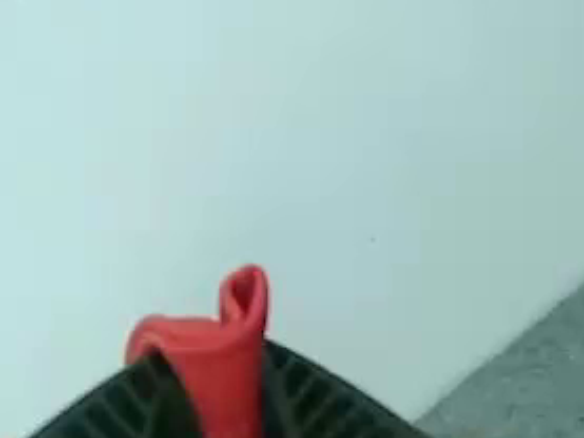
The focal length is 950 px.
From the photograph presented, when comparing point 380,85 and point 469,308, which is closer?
point 380,85

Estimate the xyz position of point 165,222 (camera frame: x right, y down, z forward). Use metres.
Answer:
(-0.062, 0.002, 0.467)

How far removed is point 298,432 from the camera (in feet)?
0.367

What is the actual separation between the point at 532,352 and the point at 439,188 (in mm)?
134

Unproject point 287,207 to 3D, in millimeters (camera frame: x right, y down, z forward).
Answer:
(-2, -6, 503)

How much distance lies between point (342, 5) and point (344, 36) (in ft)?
0.053

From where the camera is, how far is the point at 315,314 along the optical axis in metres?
0.532

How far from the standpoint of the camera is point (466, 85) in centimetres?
54.2

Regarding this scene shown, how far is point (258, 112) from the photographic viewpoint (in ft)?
1.570

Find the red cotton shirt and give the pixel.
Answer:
(239,325)

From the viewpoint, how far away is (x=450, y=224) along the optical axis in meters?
0.567

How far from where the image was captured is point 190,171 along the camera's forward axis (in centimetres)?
46.7

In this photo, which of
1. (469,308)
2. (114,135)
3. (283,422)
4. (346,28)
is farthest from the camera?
(469,308)

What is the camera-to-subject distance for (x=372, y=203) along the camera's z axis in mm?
531

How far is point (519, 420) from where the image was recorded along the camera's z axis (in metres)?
0.566

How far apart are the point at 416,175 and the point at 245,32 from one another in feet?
0.458

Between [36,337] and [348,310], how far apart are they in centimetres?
18.0

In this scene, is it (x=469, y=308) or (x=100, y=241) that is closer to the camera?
(x=100, y=241)
